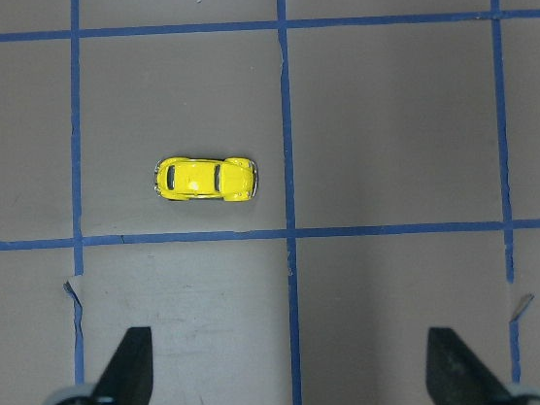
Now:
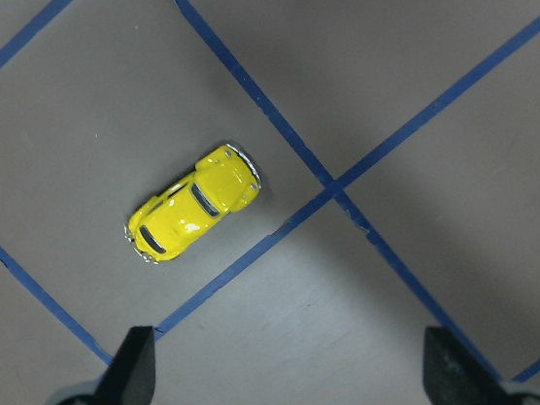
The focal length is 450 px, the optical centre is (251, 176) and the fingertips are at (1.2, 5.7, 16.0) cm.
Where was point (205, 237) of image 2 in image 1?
[197, 203]
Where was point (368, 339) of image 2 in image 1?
[240, 345]
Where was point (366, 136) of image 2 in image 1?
[332, 217]
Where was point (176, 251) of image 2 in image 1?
[178, 194]
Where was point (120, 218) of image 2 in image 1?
[159, 156]
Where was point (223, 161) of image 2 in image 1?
[243, 167]
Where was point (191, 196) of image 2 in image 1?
[212, 169]
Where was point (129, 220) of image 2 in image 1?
[164, 160]
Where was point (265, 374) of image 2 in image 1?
[161, 318]
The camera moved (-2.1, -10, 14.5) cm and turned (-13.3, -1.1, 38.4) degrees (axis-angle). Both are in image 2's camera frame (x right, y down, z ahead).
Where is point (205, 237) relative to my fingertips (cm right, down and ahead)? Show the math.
Match in image 1: (197, 203)
Lens distortion: small
With the camera's turn undone = (197, 203) rotated by (13.3, 1.1, -38.4) degrees = (200, 131)
Disparity in y = 131 − 237 = -106 px
Pixels from centre = 131 − 176 = -45 px
Depth = (focal length × move down − pixels from centre × move ahead) / disparity = (450 × (-10) − (-45) × 14.5) / (-106) = (-4500 − (-652.5)) / (-106) = -3847.5 / (-106) = 36.3 cm
Right of the camera = (x − centre x) × depth / focal length = (205 − 251) × 36.3 / 450 = -3.7 cm
Down from the camera = (y − centre y) × depth / focal length = (237 − 176) × 36.3 / 450 = 4.9 cm
Offset = (right, down, depth) − fingertips = (-3.7, 4.9, 36.3) − (1.2, 5.7, 16.0) = (-4.9, -0.8, 20.3) cm
Between the fingers? no
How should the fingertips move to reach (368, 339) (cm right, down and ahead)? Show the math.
Match in image 1: (240, 345)
Lens distortion: small
With the camera's turn undone = (240, 345) rotated by (13.3, 1.1, -38.4) degrees = (318, 210)
Disparity in y = 210 − 339 = -129 px
Pixels from centre = 210 − 176 = 34 px
Depth = (focal length × move down − pixels from centre × move ahead) / disparity = (450 × (-10) − 34 × 14.5) / (-129) = (-4500 − 493) / (-129) = -4993 / (-129) = 38.7 cm
Right of the camera = (x − centre x) × depth / focal length = (368 − 251) × 38.7 / 450 = 10.1 cm
Down from the camera = (y − centre y) × depth / focal length = (339 − 176) × 38.7 / 450 = 14.0 cm
Offset = (right, down, depth) − fingertips = (10.1, 14.0, 38.7) − (1.2, 5.7, 16.0) = (8.9, 8.3, 22.7) cm
Between the fingers? no
